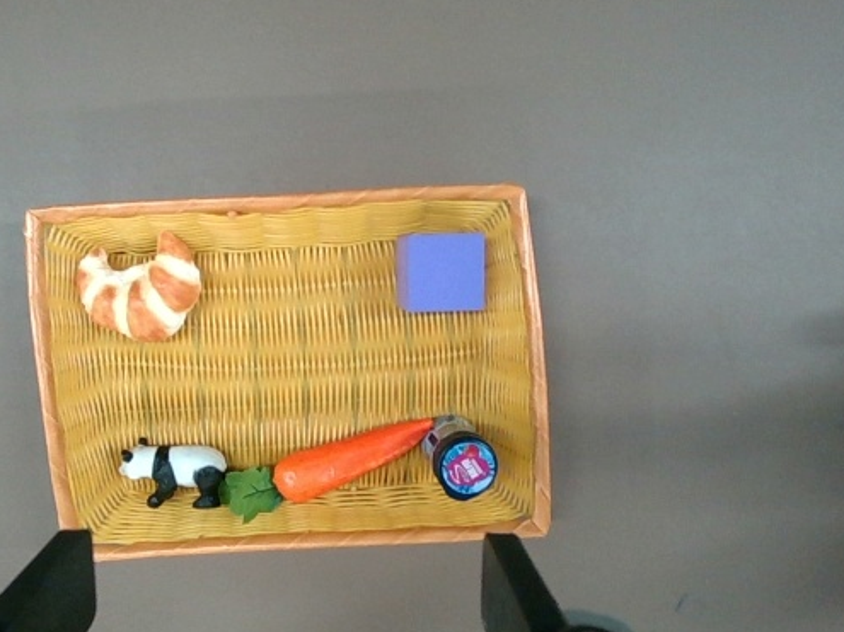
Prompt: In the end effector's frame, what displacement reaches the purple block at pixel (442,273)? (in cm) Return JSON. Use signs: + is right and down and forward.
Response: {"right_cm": 9.8, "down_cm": -6.9, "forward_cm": 35.8}

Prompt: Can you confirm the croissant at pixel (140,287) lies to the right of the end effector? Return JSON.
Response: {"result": false}

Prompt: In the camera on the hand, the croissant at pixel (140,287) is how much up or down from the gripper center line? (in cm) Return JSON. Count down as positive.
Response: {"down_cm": -5.8}

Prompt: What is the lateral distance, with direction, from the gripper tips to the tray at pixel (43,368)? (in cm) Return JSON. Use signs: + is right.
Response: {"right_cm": -21.3}

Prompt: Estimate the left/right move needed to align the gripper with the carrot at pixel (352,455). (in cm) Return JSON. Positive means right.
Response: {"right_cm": 2.9}

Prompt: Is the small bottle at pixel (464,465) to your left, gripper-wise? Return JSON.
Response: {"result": false}

